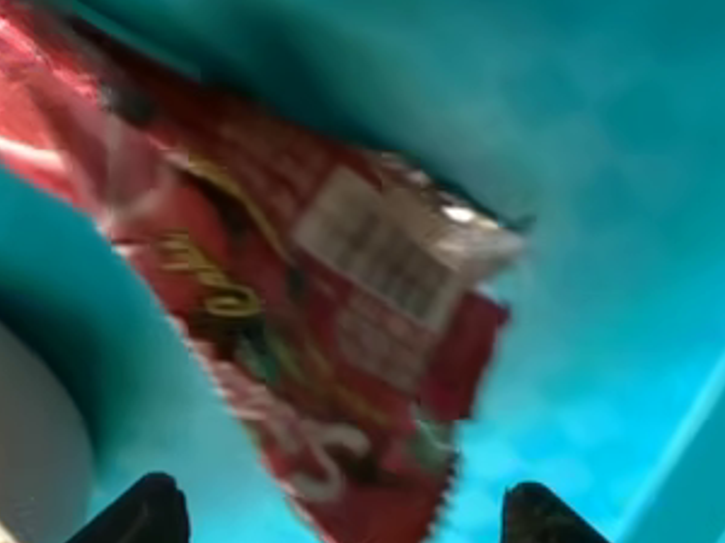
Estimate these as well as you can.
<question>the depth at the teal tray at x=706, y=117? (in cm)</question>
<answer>13.3 centimeters.</answer>
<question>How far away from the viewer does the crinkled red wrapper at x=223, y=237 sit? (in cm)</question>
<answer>11.4 centimeters.</answer>
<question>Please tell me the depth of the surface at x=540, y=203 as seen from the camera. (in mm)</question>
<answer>146 millimeters.</answer>
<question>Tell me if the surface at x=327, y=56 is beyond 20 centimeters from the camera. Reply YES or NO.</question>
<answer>NO.</answer>
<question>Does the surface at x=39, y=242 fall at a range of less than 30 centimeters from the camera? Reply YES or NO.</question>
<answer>YES.</answer>
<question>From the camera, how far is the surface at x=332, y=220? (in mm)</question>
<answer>134 millimeters.</answer>
